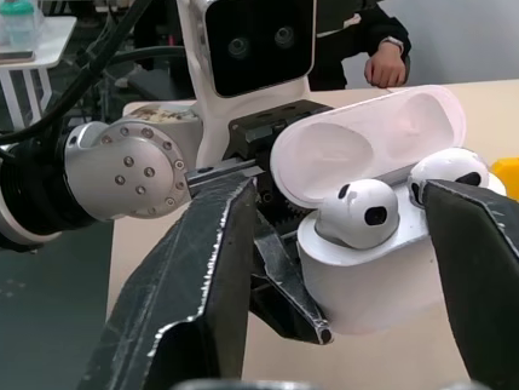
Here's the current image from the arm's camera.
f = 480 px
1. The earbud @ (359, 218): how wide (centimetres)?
1.8 centimeters
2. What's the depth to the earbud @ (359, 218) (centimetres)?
10.8 centimeters
